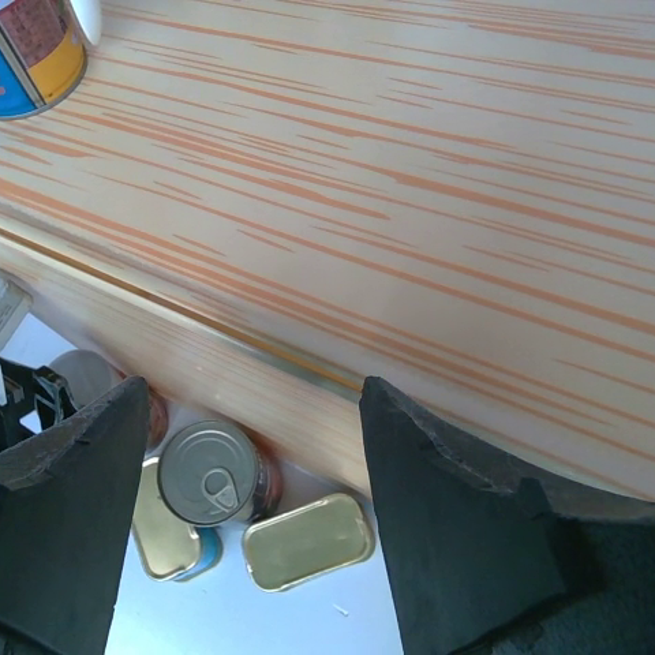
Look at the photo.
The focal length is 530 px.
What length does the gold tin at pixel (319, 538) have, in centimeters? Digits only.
9.6

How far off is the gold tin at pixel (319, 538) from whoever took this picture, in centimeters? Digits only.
39.8

